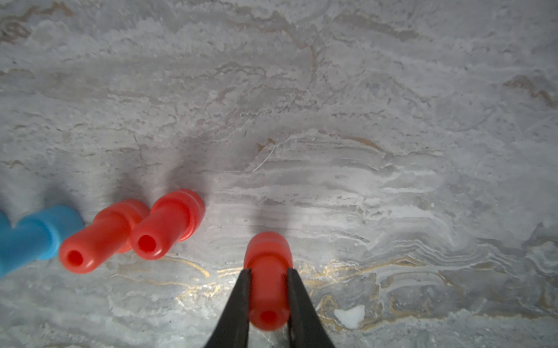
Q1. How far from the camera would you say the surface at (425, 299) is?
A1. Maybe 136 mm.

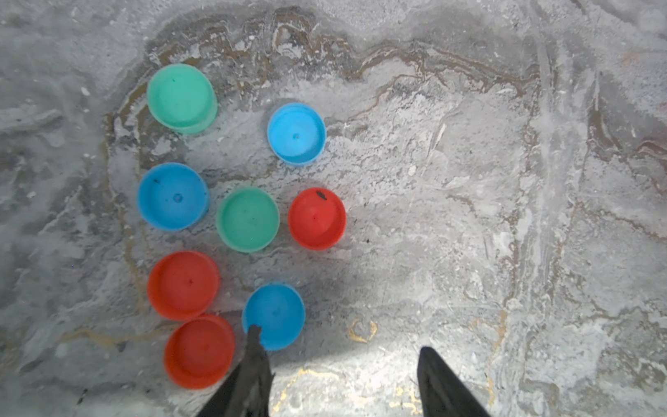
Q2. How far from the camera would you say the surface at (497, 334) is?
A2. Maybe 144 mm.

